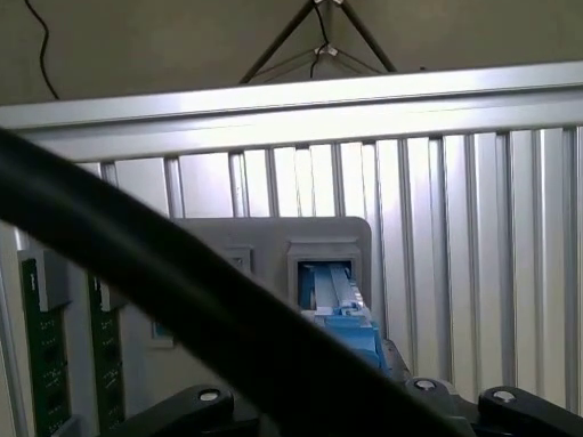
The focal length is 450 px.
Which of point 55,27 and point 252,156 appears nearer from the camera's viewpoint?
point 252,156

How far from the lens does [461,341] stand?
10.84 inches

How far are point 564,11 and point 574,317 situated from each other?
1.102 metres

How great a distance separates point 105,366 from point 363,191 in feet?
0.614

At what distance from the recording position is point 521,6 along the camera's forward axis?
1.085 meters

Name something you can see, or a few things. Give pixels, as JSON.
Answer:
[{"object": "black cable", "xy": [118, 265]}]

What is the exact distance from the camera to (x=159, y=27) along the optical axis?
110.5 cm

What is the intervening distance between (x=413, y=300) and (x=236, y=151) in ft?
0.469

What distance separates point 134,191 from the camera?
28.1 cm

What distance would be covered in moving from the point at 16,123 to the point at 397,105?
0.762 ft

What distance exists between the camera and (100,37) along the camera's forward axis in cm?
111.2

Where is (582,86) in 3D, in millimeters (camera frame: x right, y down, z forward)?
(175, -80, 263)

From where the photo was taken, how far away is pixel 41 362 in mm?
265

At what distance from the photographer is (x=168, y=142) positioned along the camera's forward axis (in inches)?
10.96

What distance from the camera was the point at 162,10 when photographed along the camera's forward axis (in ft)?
3.623

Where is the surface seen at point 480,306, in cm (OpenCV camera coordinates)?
(11.9, 5.5, 27.4)

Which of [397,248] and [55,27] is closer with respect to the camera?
[397,248]
